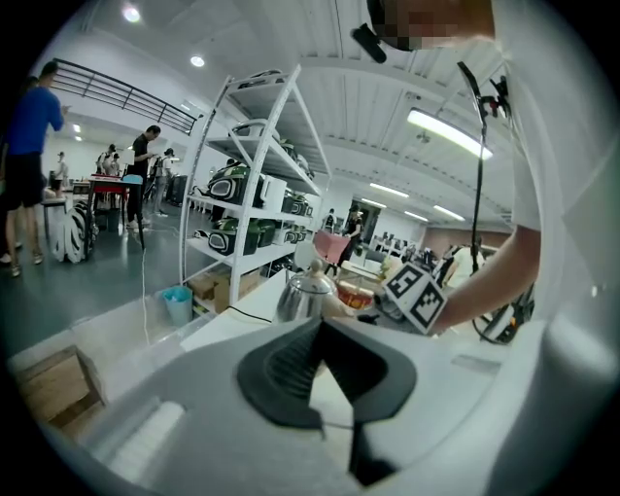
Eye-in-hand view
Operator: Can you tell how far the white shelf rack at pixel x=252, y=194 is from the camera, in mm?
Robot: 737 millimeters.
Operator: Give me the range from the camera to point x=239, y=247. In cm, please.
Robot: 79 centimeters.
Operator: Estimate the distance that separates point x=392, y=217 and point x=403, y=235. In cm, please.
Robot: 81 centimeters.
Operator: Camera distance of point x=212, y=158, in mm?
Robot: 4230 millimeters.
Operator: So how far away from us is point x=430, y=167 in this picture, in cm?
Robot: 231 centimeters.
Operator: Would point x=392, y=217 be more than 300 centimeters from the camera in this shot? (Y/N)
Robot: Y.
